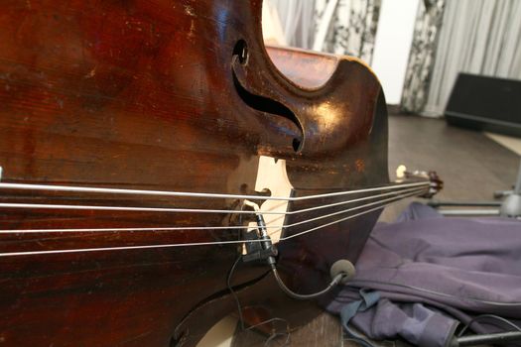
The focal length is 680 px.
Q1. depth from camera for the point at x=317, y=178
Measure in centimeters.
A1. The point at x=317, y=178 sits about 106.7 centimeters away.

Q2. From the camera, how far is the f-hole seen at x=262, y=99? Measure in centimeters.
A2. About 97.6 centimeters from the camera.

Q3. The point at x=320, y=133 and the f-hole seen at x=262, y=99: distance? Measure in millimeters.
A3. About 134 millimeters, straight-line.

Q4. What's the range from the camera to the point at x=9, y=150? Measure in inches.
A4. Roughly 29.7 inches from the viewpoint.

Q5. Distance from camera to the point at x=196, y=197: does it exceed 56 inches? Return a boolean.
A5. false

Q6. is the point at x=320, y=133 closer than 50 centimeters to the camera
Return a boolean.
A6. false

